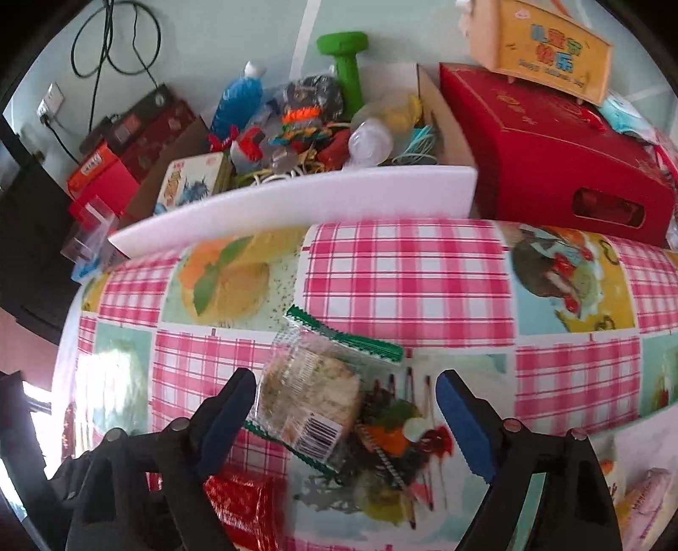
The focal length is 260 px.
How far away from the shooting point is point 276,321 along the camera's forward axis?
0.152 metres

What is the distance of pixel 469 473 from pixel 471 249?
0.427 ft

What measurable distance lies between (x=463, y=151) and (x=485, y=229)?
0.070 meters

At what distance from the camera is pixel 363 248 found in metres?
0.159

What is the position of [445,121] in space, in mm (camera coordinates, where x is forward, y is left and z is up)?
(202, -102, 176)

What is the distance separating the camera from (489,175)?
0.196 metres

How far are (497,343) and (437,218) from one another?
95 mm

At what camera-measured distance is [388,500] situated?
108mm

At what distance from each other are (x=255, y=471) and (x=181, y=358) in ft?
0.305

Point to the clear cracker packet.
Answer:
(314, 399)

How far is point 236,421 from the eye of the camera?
85mm

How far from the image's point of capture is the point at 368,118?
0.707 feet

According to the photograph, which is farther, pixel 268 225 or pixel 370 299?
pixel 268 225

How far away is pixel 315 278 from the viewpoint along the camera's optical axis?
0.512ft

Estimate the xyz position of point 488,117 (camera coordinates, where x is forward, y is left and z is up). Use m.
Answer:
(0.166, -0.132, 0.164)

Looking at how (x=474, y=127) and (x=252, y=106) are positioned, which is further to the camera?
(x=252, y=106)

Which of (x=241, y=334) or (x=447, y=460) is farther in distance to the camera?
(x=241, y=334)

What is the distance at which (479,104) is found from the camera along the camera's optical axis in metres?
0.177
